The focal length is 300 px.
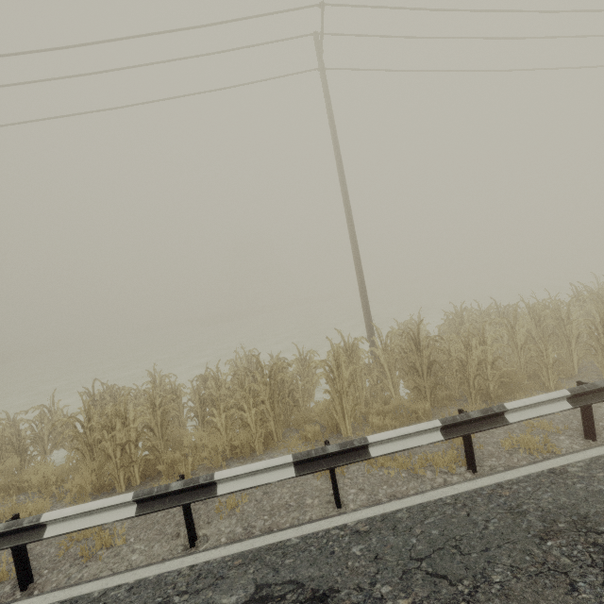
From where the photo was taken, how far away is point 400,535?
338cm

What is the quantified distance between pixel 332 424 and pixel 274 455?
1.32 m

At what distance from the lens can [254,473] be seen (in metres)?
3.88

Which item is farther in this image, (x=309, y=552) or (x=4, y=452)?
(x=4, y=452)

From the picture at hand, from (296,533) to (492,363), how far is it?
5235 millimetres

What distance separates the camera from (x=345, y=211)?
1078 centimetres

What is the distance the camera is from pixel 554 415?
5562 millimetres

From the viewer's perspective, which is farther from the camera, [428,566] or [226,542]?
[226,542]

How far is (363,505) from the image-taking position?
413 centimetres

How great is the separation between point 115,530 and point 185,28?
500 inches

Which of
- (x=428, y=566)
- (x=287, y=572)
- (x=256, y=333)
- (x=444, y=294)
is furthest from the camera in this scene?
(x=444, y=294)

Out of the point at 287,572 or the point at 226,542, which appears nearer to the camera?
the point at 287,572

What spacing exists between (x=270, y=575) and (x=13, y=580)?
11.8 ft

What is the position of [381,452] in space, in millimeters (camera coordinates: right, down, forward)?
(1057, 1996, 4004)

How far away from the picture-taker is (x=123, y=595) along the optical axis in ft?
10.7

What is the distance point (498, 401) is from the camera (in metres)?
6.45

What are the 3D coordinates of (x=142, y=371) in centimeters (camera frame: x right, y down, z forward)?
(-1189, 516, 2245)

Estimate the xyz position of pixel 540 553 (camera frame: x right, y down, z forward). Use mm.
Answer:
(2265, 2391, 2871)

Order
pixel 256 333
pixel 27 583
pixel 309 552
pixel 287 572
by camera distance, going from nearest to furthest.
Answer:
1. pixel 287 572
2. pixel 309 552
3. pixel 27 583
4. pixel 256 333

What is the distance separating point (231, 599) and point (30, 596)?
257cm

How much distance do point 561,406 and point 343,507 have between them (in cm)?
340

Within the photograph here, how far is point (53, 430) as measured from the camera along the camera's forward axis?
862cm
